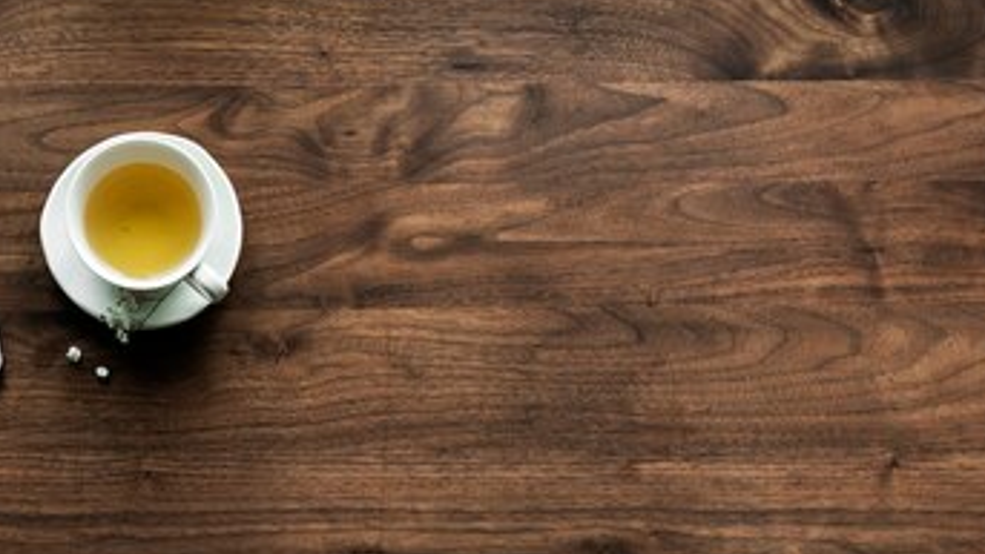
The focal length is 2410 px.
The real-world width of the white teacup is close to 0.10m.
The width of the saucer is 0.13m.
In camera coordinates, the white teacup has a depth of 1.60m.
